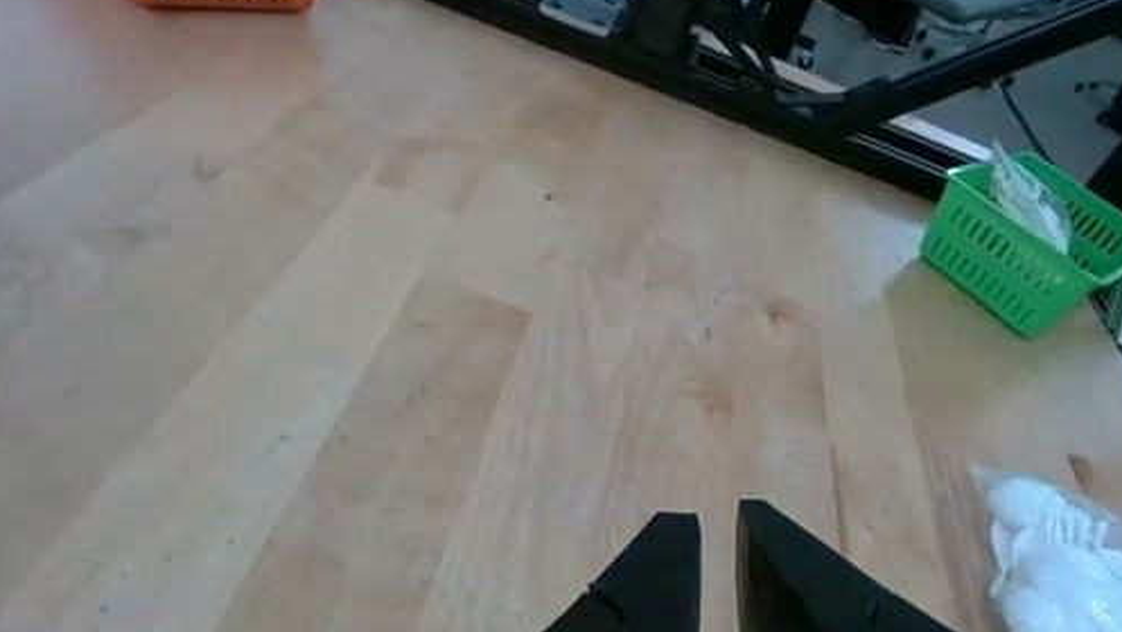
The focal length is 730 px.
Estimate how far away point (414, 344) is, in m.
0.278
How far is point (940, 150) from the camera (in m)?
0.567
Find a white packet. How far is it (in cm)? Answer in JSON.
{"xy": [1089, 594], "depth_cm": 28.1}
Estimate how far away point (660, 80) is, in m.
0.512
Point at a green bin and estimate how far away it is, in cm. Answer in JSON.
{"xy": [1030, 281], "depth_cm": 43.2}
